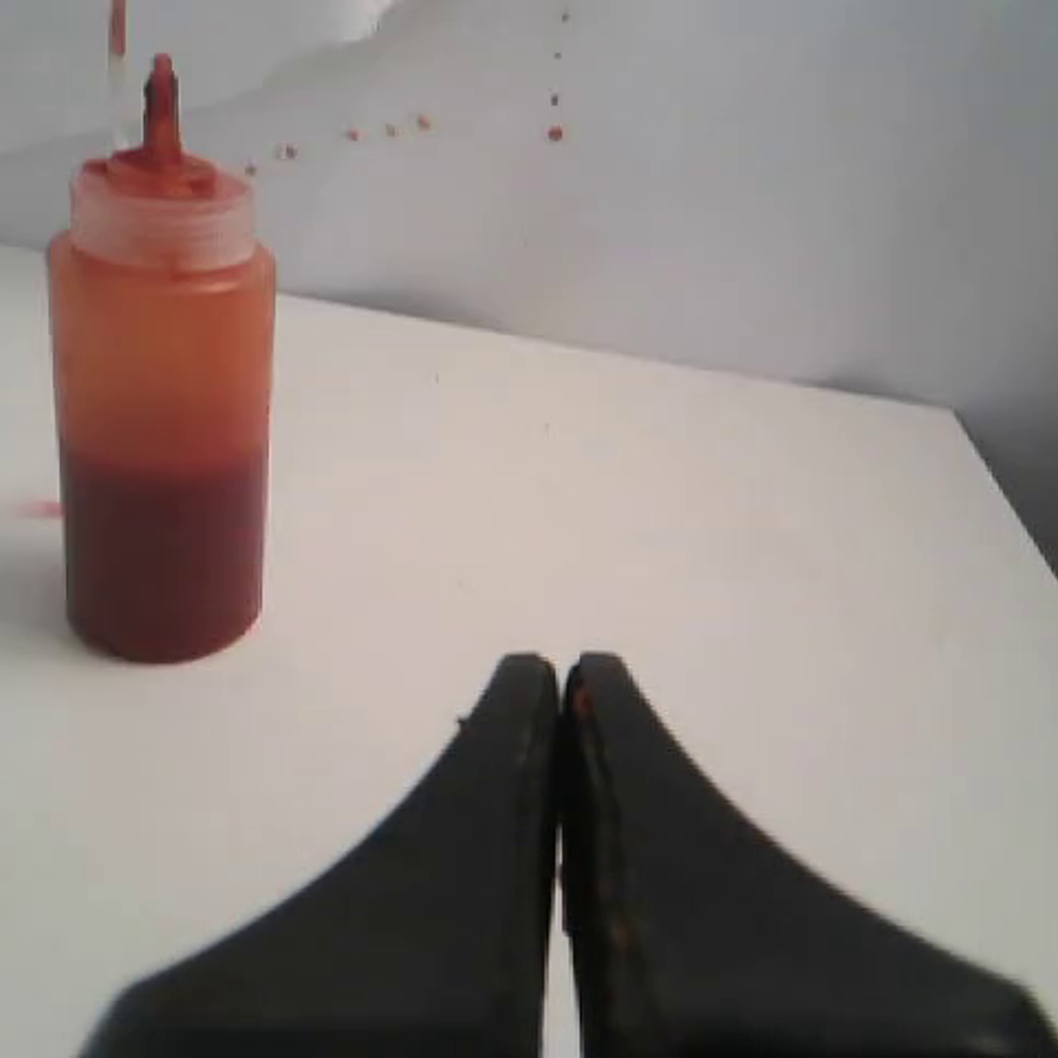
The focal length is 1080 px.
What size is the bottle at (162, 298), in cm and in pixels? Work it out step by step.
Real size: about 20.3 cm
Edges: (162, 56), (162, 662)
Size in the image = 662 - 56 = 606 px
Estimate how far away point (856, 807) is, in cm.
39.0
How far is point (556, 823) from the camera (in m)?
0.104
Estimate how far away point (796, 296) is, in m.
0.704
